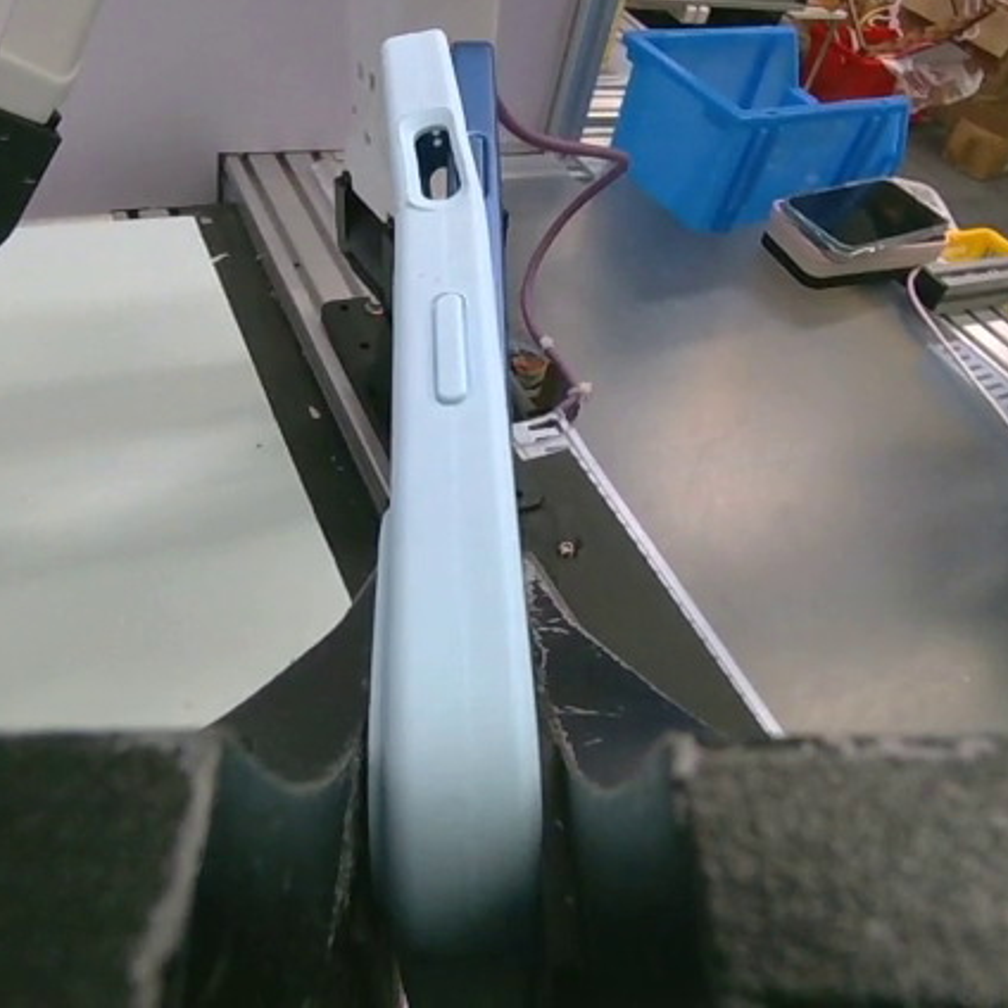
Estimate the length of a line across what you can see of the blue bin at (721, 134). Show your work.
Real span ≈ 25.3 cm
Edges: (616, 133), (906, 122)
Span in the image = √((906 − 616)² + (133 − 122)²) = 290 px
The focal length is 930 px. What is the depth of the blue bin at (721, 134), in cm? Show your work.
Distance = focal length × real span ÷ span in the image = 930 × 25.3 ÷ 290 = 81.1 cm
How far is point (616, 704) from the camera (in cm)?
8.2
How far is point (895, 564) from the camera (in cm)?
54.8
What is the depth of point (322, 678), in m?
0.09
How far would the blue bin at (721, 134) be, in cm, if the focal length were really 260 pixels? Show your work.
Distance = focal length × real span ÷ span in the image = 260 × 25.3 ÷ 290 = 22.7 cm
